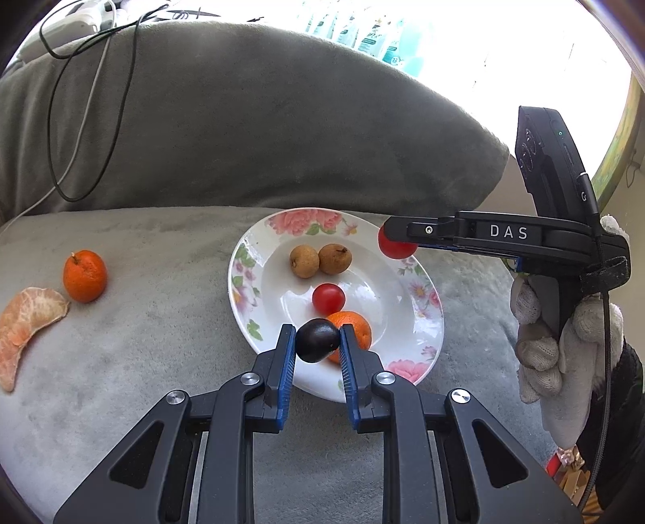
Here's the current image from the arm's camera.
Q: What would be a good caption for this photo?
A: A robot gripper and a hand-held gripper work with small fruits around a plate.
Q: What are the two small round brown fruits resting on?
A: They are resting on the white plate with a floral rim.
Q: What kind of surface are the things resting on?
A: They rest on a soft-looking grey fabric surface, like a sofa seat.
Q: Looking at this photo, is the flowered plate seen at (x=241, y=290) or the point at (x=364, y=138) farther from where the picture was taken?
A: the point at (x=364, y=138)
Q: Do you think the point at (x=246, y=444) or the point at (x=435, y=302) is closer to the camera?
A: the point at (x=246, y=444)
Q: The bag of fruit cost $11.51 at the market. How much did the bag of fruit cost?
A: $11.51
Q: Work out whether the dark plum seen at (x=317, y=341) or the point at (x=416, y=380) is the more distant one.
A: the point at (x=416, y=380)
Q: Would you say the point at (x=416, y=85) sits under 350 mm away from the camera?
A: yes
